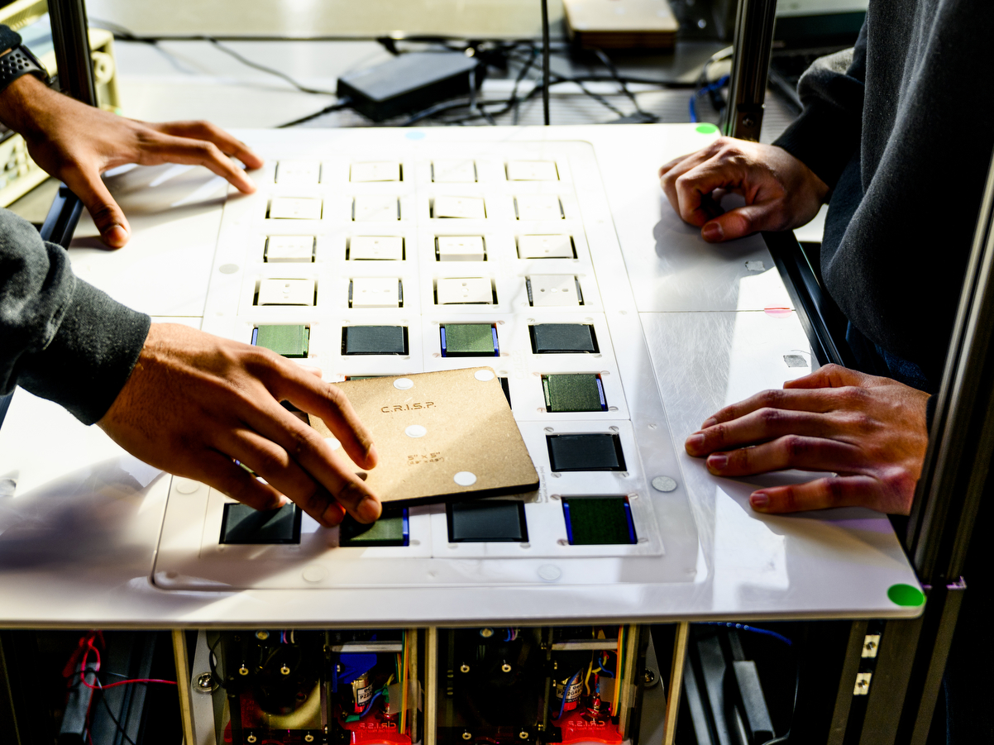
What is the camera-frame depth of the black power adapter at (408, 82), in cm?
178.8
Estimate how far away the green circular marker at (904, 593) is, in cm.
66.9
